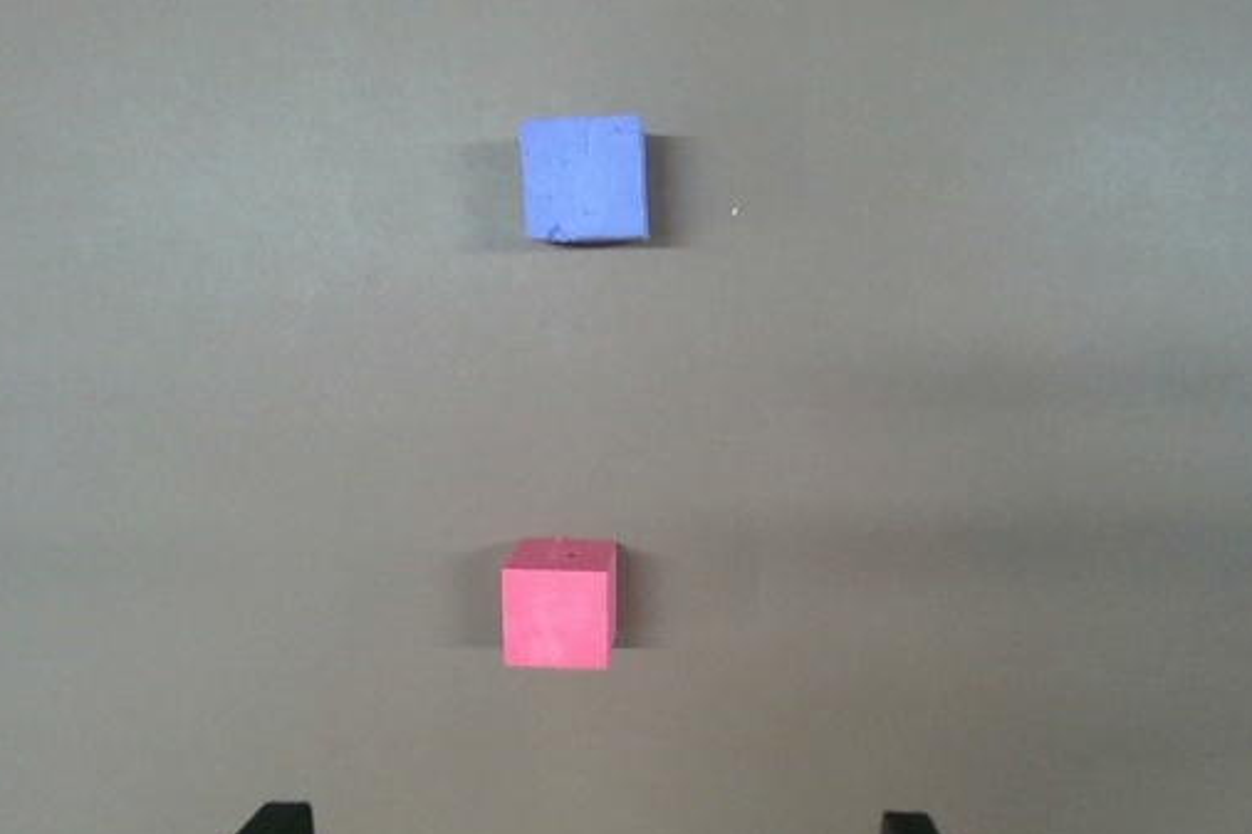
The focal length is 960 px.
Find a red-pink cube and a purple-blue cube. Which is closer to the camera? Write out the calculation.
Red-pink cube: at (560, 580), depth ~ 53.9 cm
Purple-blue cube: at (582, 159), depth ~ 48.4 cm
Depths: 48.4 < 53.9
Answer: purple-blue cube
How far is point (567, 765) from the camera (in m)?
0.631
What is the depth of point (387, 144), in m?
0.541
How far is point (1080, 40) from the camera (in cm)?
51.6
